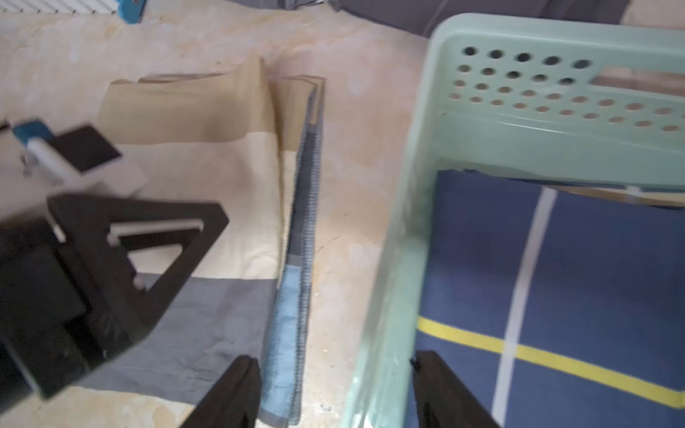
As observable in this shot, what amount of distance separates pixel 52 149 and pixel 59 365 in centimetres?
10.8

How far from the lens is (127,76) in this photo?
1.020 feet

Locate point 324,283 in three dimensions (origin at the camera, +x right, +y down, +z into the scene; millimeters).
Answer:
(-16, 53, 238)

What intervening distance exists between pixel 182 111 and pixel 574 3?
0.343 metres

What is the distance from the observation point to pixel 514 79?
19.4 centimetres

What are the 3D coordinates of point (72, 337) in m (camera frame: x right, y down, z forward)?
(-0.105, 0.044, 0.107)

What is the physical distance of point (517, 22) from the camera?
16.8cm

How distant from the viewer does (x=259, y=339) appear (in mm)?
234

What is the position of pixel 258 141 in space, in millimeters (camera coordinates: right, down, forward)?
(-73, -59, 248)

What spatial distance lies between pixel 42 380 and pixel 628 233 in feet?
1.032

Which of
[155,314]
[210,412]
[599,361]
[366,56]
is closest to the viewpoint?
[210,412]

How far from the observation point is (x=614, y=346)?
0.192 metres

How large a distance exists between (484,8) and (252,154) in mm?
218

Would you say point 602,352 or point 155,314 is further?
point 602,352

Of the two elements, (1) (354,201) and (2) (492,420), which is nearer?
(2) (492,420)

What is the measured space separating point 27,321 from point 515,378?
26.0 centimetres

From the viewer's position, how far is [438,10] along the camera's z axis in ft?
0.786

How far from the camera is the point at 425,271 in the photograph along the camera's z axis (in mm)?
221

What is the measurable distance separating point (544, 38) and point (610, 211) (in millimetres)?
119

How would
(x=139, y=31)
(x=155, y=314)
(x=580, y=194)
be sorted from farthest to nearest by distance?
(x=139, y=31)
(x=580, y=194)
(x=155, y=314)

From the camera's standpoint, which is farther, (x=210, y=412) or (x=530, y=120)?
(x=530, y=120)

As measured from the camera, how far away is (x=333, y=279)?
23.7 centimetres

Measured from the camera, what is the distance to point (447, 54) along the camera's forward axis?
18.5 cm
